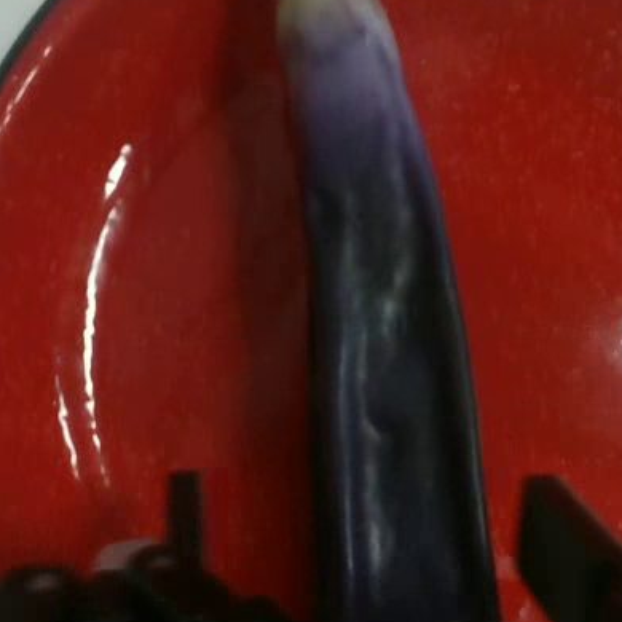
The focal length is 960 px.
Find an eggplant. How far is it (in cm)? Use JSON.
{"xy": [393, 436], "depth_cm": 20.6}
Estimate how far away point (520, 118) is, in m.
0.238
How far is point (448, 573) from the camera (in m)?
0.201
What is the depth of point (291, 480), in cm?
23.0
